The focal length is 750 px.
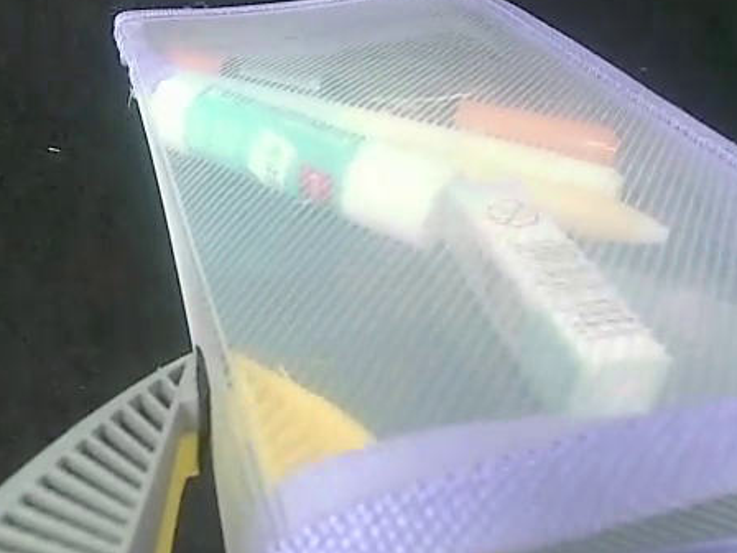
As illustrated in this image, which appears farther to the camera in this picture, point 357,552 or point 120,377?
point 120,377

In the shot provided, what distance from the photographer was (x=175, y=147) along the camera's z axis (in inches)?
8.99

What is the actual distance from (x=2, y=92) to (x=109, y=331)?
91mm

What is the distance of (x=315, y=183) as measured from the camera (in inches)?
8.61

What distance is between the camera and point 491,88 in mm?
259

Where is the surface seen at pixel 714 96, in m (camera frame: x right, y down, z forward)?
(0.131, -0.069, 0.300)

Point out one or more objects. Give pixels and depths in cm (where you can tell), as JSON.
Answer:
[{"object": "green-labelled stick", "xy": [280, 158], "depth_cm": 22.2}, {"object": "pouch", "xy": [441, 283]}, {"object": "orange pen", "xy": [533, 132]}, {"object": "white eraser", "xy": [556, 298]}]

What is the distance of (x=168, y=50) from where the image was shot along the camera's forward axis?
0.256 m

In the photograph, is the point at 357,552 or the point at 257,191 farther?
the point at 257,191

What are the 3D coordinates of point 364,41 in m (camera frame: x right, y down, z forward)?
(-0.001, -0.084, 0.267)

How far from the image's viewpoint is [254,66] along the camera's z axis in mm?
256

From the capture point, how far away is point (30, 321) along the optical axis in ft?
0.824

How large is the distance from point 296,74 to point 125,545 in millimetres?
193

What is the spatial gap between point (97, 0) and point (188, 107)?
2.36 inches

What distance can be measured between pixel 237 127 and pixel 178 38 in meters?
0.055

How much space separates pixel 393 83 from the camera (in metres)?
0.255

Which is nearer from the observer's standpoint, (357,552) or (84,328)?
(357,552)

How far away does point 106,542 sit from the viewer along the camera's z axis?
8.8 centimetres
